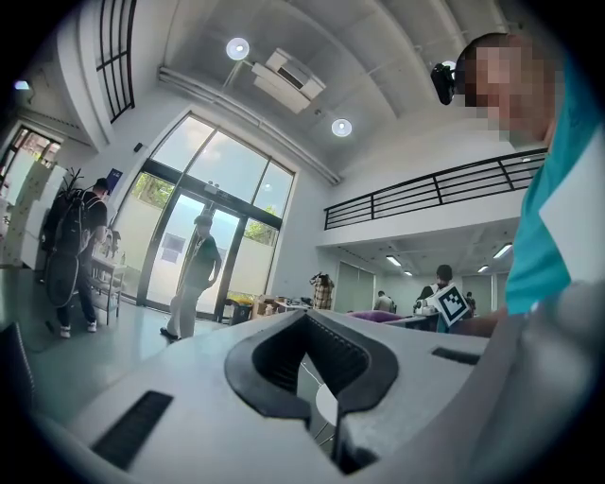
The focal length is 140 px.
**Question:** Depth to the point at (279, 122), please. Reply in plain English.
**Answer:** The depth is 3.63 metres.

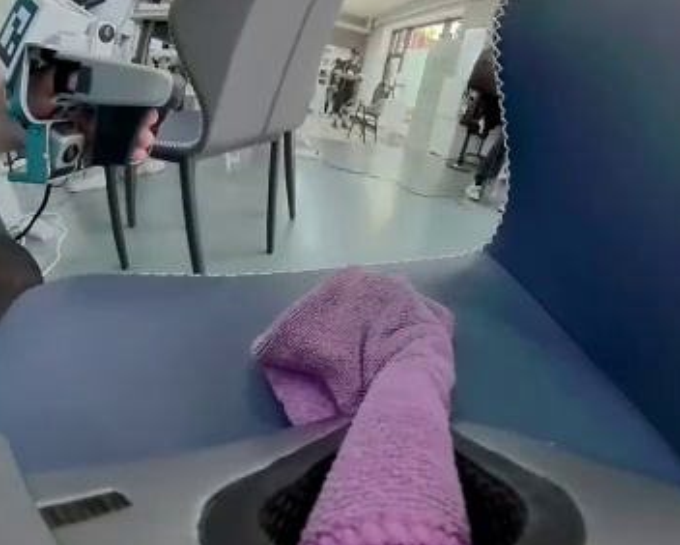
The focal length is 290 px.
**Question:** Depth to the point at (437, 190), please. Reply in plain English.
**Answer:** The depth is 2.02 metres.

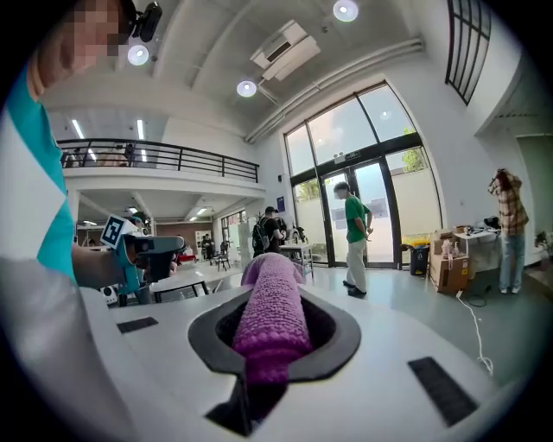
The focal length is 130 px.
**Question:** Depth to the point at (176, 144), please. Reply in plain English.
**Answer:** The depth is 2.72 metres.

